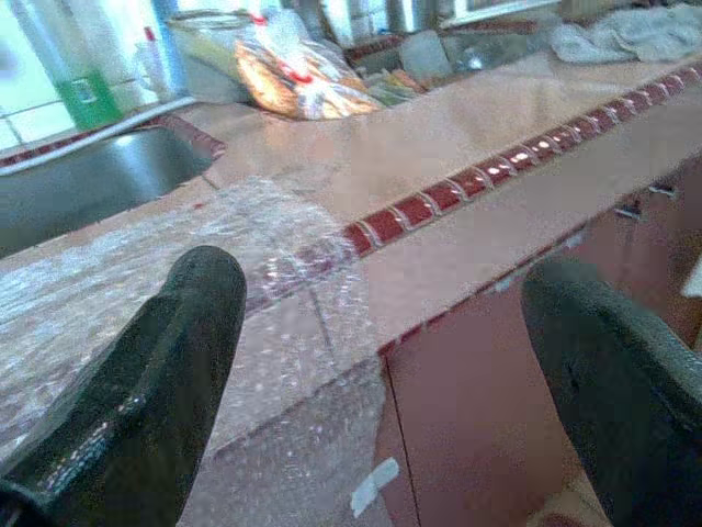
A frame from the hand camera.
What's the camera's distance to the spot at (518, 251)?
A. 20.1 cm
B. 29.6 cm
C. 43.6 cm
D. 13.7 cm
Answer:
B
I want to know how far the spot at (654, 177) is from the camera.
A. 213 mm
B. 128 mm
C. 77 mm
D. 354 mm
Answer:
D
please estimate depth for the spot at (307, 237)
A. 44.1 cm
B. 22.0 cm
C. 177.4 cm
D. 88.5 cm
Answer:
B
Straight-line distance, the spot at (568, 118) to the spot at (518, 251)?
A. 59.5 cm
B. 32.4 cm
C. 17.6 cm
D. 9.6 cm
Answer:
D
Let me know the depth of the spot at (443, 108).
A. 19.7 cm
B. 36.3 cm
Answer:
B
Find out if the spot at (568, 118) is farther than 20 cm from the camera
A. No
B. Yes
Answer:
B
